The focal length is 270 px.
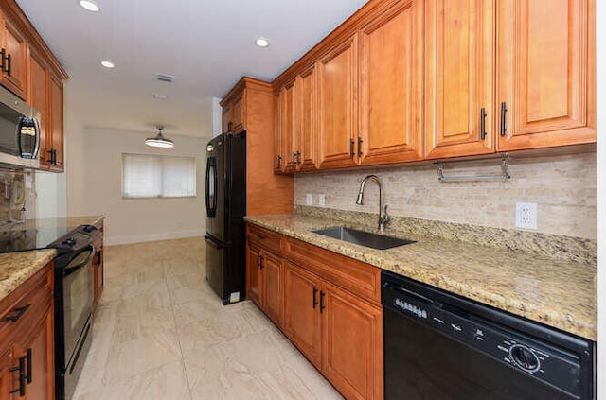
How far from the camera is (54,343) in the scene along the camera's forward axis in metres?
1.38

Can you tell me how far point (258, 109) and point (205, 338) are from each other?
226cm

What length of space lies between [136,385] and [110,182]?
501 cm

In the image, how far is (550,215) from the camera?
1.20m

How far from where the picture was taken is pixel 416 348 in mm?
1062

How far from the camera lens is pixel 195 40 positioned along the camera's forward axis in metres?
2.17

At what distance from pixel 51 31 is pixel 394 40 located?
2.54 metres

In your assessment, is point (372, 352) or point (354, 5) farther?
point (354, 5)

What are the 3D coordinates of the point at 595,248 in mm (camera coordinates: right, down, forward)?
(1187, 196, 1087)

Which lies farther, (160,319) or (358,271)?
(160,319)

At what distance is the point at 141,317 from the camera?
2.50m

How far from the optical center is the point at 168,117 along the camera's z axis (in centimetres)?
456

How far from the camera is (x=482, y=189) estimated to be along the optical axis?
144 cm

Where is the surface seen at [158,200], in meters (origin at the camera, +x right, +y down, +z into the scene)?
(-3.22, 0.00, 5.97)

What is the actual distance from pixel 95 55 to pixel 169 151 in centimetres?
377

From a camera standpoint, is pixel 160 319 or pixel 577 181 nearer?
pixel 577 181

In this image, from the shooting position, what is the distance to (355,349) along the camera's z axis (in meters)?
1.38

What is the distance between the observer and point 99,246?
2.64m

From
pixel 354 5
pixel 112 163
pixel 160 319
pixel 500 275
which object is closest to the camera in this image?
pixel 500 275

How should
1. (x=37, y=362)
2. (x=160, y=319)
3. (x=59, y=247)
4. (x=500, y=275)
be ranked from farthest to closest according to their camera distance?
1. (x=160, y=319)
2. (x=59, y=247)
3. (x=37, y=362)
4. (x=500, y=275)

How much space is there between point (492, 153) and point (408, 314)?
2.59ft

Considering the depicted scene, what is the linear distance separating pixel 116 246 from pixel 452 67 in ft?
20.6

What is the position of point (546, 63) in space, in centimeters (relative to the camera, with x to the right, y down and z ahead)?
(90, -50, 99)
